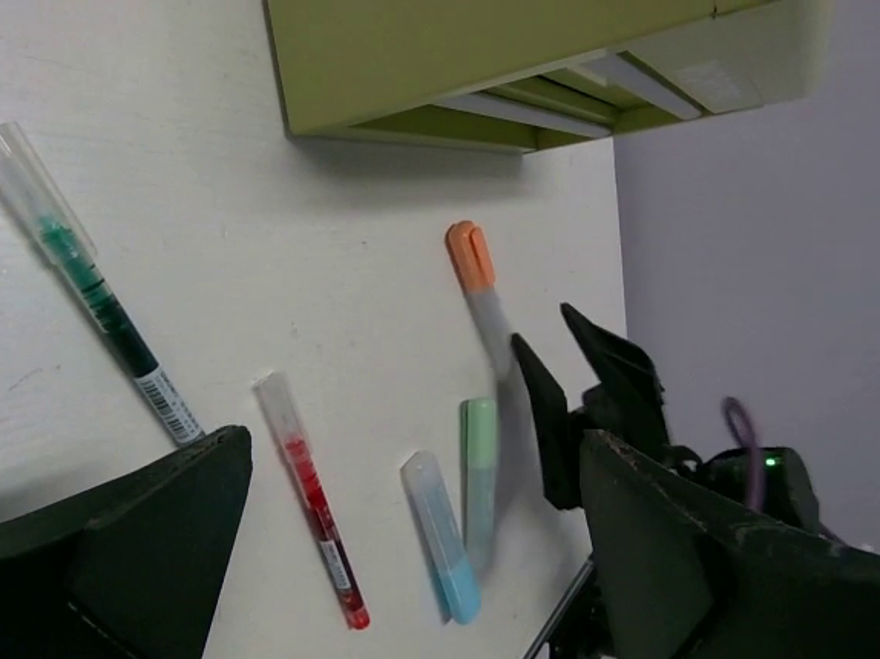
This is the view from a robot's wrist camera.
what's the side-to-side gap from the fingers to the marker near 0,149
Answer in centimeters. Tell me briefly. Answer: Roughly 11.6 centimetres to the left for the marker near 0,149.
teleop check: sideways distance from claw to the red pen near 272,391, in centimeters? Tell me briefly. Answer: 6.4 centimetres to the left to line up with the red pen near 272,391.
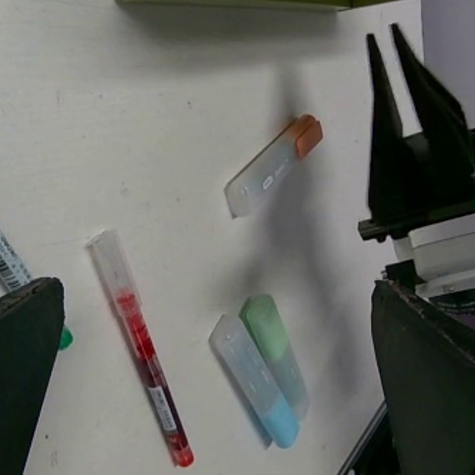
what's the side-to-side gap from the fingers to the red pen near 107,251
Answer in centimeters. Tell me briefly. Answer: Roughly 5.2 centimetres to the left for the red pen near 107,251.
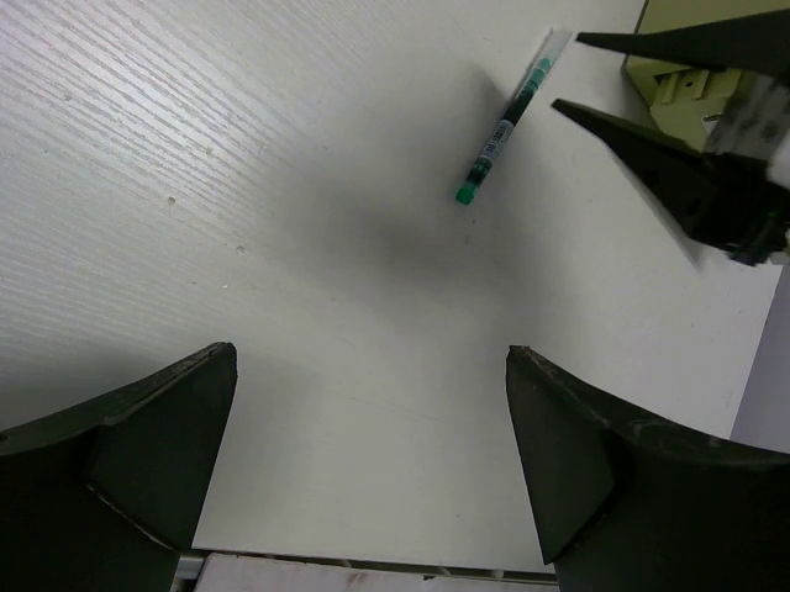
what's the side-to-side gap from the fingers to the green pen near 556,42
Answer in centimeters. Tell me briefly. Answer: Roughly 11.6 centimetres to the right for the green pen near 556,42.
